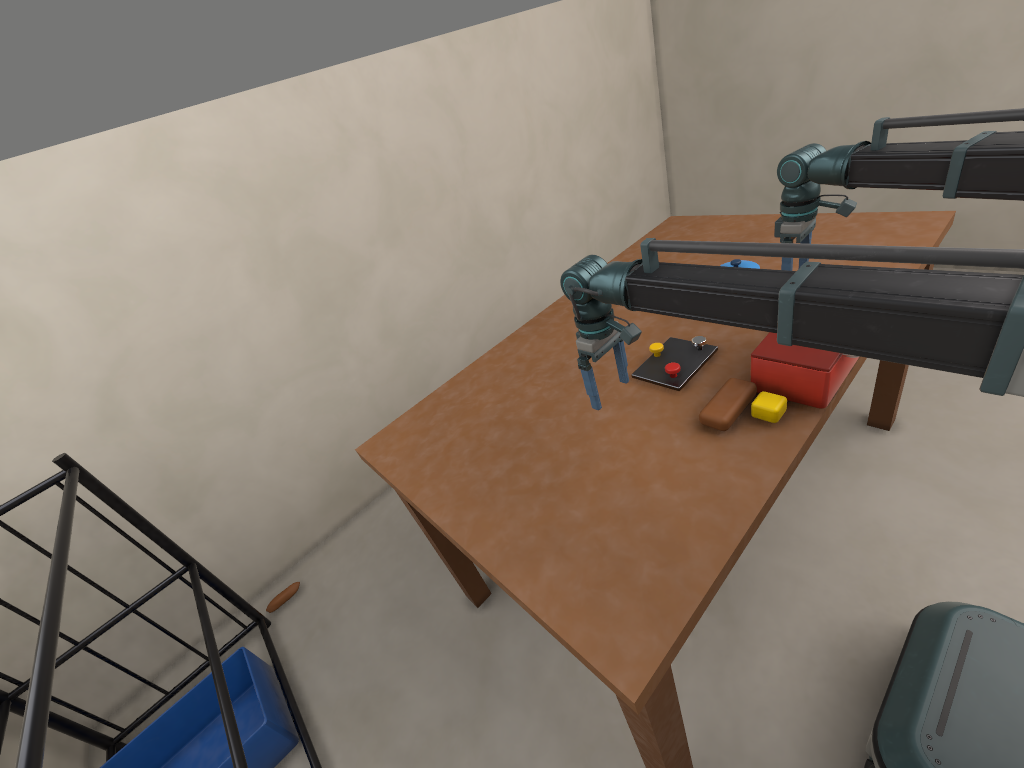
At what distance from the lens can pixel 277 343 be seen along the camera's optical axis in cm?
174.7

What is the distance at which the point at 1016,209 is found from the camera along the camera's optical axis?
2039 mm

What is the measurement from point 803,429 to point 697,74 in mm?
2722

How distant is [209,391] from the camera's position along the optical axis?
163.6 centimetres

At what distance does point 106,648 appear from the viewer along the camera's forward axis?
163.1cm

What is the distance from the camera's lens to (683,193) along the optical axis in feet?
10.252

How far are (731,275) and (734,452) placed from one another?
1.336ft

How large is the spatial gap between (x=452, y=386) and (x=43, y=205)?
126.8 centimetres

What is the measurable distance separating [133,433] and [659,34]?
3.372 metres

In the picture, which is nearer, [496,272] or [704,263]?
[704,263]

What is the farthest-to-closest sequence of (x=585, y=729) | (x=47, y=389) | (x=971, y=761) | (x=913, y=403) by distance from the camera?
(x=913, y=403), (x=47, y=389), (x=585, y=729), (x=971, y=761)

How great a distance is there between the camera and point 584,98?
96.71 inches

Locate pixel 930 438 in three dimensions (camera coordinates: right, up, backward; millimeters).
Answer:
(1520, -198, -1596)

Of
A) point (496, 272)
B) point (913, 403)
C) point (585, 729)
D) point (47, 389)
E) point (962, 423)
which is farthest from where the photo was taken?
point (496, 272)

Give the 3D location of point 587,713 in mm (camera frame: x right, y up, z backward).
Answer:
(214, -932, -1244)

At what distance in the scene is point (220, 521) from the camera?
5.830 ft

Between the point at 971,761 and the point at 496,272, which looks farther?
the point at 496,272

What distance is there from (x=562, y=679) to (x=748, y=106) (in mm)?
3039

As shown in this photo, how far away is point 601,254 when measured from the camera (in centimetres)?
289.0

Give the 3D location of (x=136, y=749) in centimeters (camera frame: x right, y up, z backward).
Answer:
(-120.0, -116.8, -140.5)

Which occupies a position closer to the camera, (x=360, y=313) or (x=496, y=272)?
(x=360, y=313)

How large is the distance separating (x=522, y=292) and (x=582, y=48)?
4.344 ft

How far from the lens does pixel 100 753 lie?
1.582 meters
